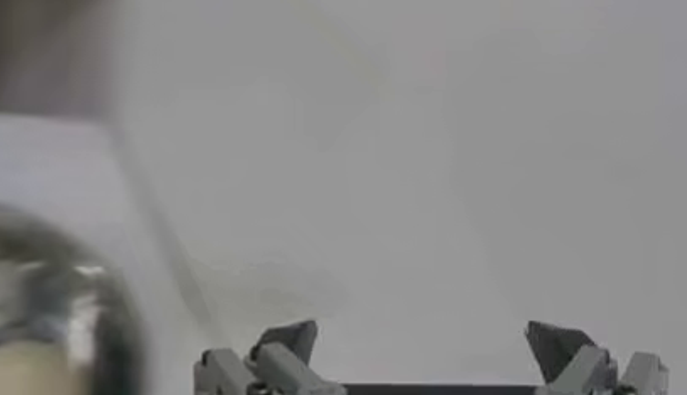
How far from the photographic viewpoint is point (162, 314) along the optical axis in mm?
666

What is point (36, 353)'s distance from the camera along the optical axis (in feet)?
1.21

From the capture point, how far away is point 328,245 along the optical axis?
0.51m

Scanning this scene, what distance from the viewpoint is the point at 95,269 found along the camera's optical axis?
15.91 inches

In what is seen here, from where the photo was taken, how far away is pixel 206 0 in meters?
0.67

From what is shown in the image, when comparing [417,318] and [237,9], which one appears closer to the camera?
[417,318]

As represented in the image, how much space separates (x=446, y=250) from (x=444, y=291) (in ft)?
0.10

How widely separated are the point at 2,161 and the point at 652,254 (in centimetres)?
77.1

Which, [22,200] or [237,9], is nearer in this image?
[237,9]

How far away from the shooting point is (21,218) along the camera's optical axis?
1.363ft

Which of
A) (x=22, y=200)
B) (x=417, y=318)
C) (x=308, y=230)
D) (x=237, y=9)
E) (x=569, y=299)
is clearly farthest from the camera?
(x=22, y=200)

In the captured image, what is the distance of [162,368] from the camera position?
0.61 m

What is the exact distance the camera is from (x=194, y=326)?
2.209ft

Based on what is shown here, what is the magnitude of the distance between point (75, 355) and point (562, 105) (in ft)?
1.16

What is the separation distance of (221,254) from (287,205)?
0.463ft

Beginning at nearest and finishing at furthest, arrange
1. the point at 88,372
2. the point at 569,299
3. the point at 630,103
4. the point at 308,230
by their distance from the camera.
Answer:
the point at 630,103
the point at 569,299
the point at 88,372
the point at 308,230

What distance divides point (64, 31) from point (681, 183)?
1091 millimetres

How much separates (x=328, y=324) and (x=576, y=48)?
0.32 metres

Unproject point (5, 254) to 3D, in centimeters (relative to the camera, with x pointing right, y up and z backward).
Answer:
(-24.1, -4.1, -42.0)

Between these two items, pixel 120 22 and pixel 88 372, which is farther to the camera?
pixel 120 22

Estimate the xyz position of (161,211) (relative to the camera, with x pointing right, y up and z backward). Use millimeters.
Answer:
(-244, -20, -774)

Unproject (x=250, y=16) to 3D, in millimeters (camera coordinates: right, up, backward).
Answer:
(-97, 193, -603)

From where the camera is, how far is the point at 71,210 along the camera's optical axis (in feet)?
2.42
